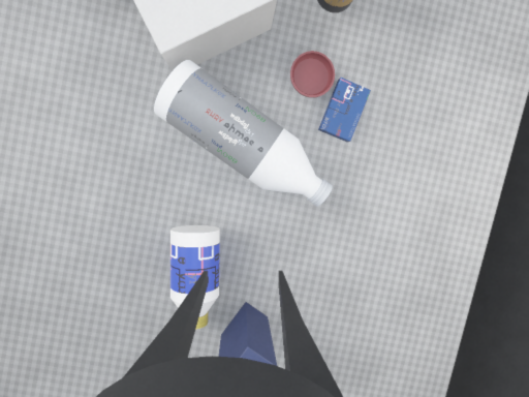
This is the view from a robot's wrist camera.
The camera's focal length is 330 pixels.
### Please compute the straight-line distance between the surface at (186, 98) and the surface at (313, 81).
about 16.1 cm

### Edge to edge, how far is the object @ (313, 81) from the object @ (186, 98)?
about 5.2 cm

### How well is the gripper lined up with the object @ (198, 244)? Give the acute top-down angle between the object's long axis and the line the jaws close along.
about 89°

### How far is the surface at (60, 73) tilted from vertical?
about 90°

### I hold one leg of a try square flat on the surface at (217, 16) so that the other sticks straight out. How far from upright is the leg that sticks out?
about 0°

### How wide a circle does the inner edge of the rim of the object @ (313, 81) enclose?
about 4.9 cm

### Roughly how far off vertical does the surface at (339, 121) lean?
about 90°

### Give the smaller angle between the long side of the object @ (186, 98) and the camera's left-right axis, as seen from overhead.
about 35°

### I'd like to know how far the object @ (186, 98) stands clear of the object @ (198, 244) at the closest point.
about 6.6 cm

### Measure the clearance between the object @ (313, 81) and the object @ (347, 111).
about 0.6 cm

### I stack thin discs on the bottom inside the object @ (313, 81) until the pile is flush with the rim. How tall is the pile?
about 1.0 cm

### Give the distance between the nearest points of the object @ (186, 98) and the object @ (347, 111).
about 3.7 cm

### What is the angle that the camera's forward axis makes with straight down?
about 6°

